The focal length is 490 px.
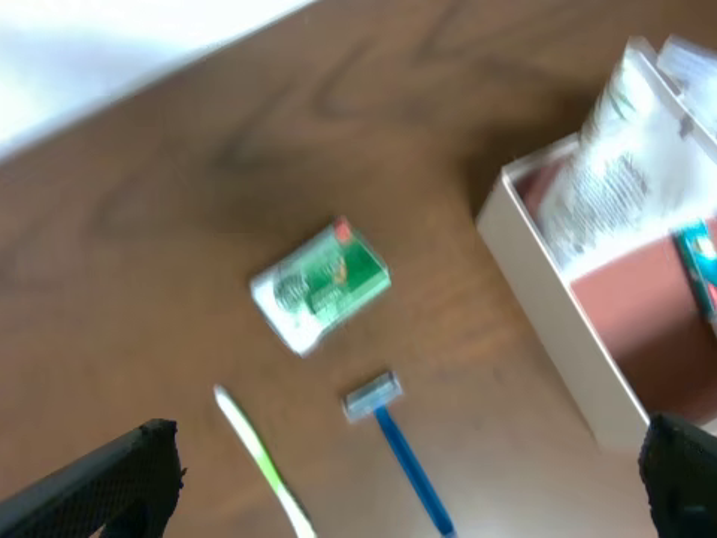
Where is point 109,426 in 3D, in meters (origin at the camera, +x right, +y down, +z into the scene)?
(-0.176, 0.112, 0.360)

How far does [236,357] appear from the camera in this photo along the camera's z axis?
0.369 m

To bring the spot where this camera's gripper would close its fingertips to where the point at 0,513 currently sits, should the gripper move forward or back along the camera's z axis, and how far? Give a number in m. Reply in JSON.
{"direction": "back", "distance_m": 0.030}

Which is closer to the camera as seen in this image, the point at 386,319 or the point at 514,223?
the point at 514,223

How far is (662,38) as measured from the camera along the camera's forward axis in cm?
43.1

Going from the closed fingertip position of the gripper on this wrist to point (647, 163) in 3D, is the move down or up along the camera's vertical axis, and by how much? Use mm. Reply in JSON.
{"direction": "up", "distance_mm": 80}

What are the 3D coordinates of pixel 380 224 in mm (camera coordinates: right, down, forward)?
(18, -35, 392)

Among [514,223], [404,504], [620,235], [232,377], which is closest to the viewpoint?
[620,235]

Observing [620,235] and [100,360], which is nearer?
[620,235]

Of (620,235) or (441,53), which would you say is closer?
(620,235)

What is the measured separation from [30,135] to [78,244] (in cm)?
10.3

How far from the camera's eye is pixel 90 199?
41.0cm

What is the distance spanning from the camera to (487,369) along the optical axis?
1.171 feet

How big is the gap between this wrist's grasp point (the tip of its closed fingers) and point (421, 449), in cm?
27.0

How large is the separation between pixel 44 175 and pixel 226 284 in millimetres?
181

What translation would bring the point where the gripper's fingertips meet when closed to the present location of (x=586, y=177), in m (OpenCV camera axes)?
(0.107, -0.080, 0.140)

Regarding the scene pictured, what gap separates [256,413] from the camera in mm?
357

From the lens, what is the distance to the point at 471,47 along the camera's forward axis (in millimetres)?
436

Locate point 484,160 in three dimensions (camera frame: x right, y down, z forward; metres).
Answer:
(0.107, -0.092, 0.404)

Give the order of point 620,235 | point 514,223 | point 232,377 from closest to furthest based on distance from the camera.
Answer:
point 620,235
point 514,223
point 232,377

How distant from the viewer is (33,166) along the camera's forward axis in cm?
42.0

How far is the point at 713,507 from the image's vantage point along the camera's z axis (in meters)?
0.065

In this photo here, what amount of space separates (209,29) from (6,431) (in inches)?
13.55

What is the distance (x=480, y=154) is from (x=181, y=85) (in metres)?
0.266

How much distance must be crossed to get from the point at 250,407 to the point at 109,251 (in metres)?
0.167

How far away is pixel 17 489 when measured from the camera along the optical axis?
13.84 inches

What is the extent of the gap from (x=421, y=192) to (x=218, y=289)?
0.586ft
